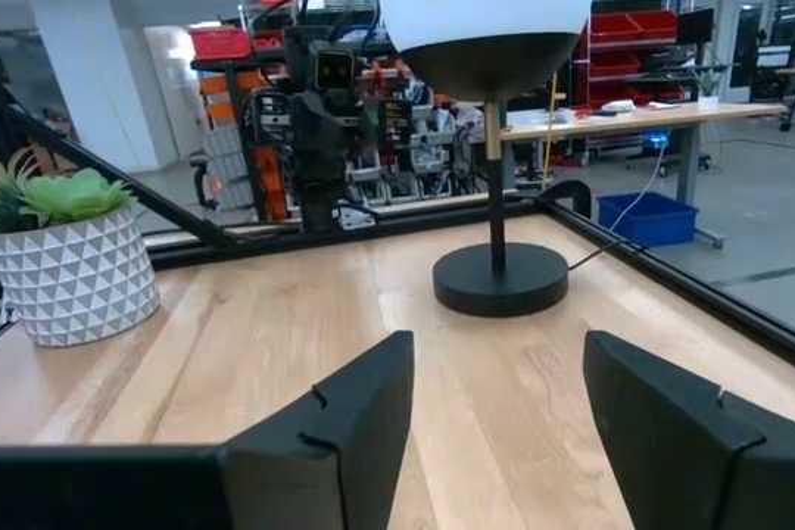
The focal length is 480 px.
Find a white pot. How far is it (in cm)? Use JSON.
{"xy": [74, 271], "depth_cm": 46.8}
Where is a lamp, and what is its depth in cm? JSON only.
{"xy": [483, 49], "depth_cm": 38.8}
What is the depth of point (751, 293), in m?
2.236
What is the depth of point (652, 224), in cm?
278.8
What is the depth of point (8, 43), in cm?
449.7
